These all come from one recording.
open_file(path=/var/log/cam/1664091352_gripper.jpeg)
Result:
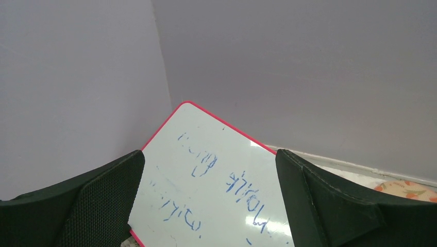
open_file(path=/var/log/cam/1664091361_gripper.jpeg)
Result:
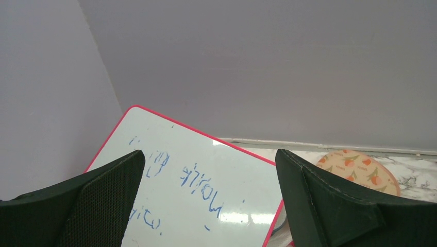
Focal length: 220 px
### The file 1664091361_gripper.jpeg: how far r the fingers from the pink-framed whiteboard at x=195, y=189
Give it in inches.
11.6

